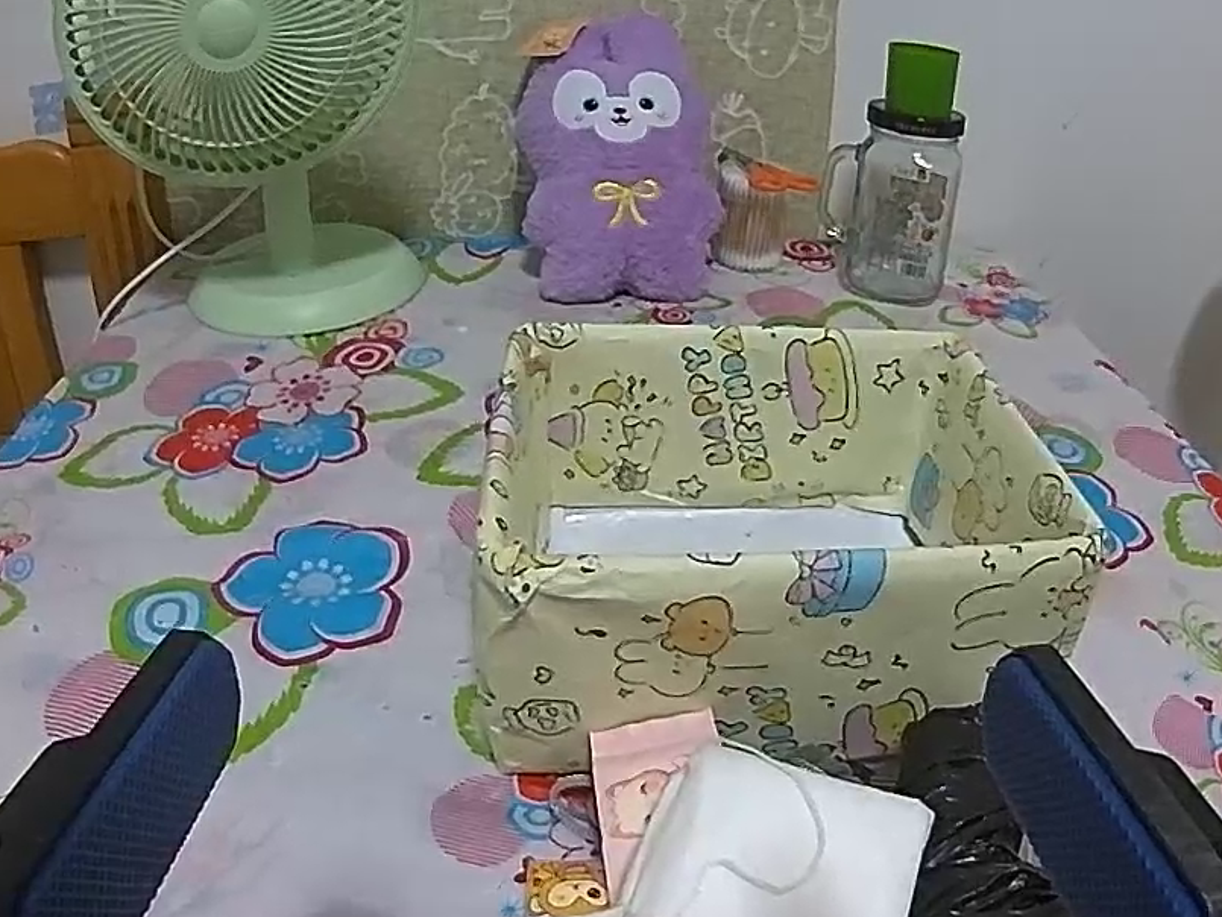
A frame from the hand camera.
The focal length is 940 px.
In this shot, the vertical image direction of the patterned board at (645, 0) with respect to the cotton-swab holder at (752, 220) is up.
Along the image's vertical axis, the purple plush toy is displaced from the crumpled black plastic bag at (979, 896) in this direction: up.
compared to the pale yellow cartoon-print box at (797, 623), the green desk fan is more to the left in this shot.
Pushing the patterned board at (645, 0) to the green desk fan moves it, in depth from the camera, closer
